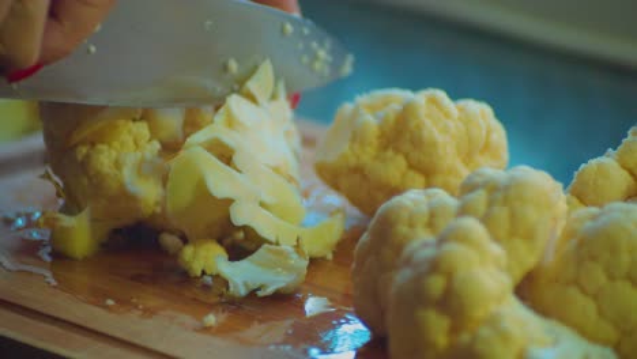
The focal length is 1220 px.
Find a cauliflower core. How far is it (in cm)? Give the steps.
Pixel: (191, 184)
Opposite edges: (49, 154), (343, 216)
Apparent size = sqrt((343 - 49)**2 + (216 - 154)**2) = 300 px
Physical size ~ 11.3 cm
Distance = focal length * physical size / apparent size = 1220 * 11.3 / 300 = 46.0 cm
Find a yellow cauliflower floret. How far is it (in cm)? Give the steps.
Pixel: (432, 210)
Opposite edges: (353, 267), (560, 191)
Apparent size = sqrt((560 - 353)**2 + (267 - 191)**2) = 221 px
Physical size ~ 6.8 cm
Distance = focal length * physical size / apparent size = 1220 * 6.8 / 221 = 37.5 cm
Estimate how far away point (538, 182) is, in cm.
37.1
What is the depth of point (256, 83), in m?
0.484
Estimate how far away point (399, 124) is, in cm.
48.4
